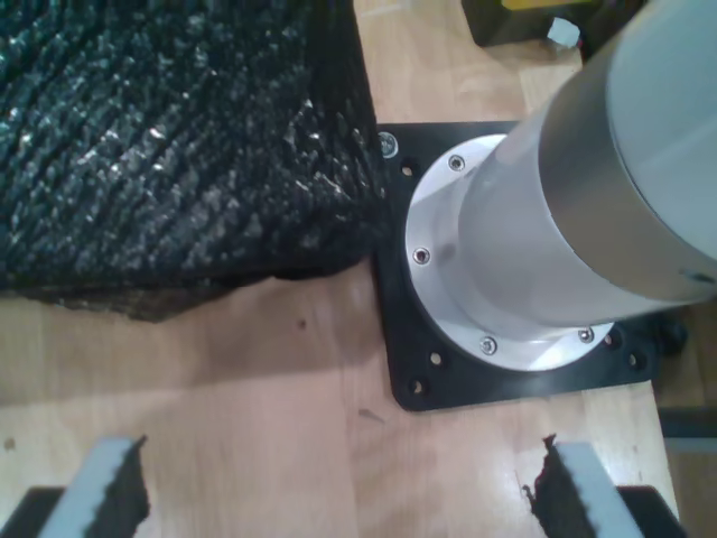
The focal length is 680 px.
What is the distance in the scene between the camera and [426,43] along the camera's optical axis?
0.379 metres

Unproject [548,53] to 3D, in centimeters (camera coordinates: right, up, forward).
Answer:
(10.9, 12.8, 39.8)

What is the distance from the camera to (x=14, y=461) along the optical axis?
28.5 centimetres

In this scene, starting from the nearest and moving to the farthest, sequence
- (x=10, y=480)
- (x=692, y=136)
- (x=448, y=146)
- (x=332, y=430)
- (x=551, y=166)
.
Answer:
(x=692, y=136)
(x=551, y=166)
(x=10, y=480)
(x=332, y=430)
(x=448, y=146)

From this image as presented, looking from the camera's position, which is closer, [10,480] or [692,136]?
[692,136]

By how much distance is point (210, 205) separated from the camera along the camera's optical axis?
0.227 meters

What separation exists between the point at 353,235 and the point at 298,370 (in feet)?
0.343

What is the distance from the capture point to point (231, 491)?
0.306m

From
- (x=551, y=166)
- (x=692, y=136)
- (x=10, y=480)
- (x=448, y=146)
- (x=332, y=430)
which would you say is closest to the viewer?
(x=692, y=136)

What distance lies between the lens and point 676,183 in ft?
0.607

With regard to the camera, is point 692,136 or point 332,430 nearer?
point 692,136

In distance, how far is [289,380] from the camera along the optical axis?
1.056 ft

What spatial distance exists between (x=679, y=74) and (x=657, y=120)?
0.043ft

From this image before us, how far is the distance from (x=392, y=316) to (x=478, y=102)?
134 mm

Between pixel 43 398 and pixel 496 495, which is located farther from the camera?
pixel 496 495

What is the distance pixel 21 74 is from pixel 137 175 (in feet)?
0.158

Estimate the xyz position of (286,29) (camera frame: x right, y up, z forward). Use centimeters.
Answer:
(-2.7, 9.0, 25.3)

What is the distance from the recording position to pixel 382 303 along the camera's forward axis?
1.108ft

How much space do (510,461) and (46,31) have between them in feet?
0.899

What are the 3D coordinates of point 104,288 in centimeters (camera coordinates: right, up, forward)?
(-8.7, -0.5, 23.6)

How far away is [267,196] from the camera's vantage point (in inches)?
9.17

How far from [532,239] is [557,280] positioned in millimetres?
19

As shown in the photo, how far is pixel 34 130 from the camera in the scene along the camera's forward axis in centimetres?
21.8
